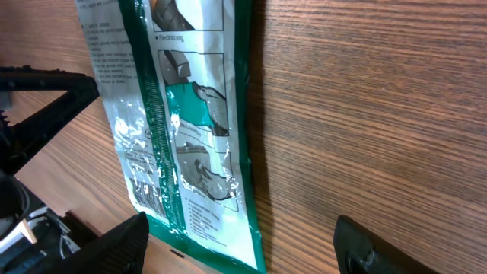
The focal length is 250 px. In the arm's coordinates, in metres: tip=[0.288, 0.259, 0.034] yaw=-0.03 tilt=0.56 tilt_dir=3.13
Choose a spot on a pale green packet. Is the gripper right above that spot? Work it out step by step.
Pale green packet: pixel (170, 52)
Where the gripper would land: (288, 171)
Error right in the picture ~ -0.060 m
Error up in the picture ~ 0.058 m
Picture right, in the arm's axes = (cos(yaw), sin(yaw)) = (cos(-0.03), sin(-0.03)) = (1.000, -0.030)
Picture up, in the arm's axes = (-sin(yaw), cos(yaw)) = (0.030, 1.000)
Move = error right * picture right + error up * picture up = -0.060 * (1.000, -0.030) + 0.058 * (0.030, 1.000) = (-0.058, 0.060) m
Target = tip + move = (0.288, 0.259) + (-0.058, 0.060) = (0.230, 0.319) m
Length of the move = sqrt((-0.058)**2 + 0.060**2) = 0.083 m
Lined up (within 0.02 m)? 0.083 >= 0.02, so no
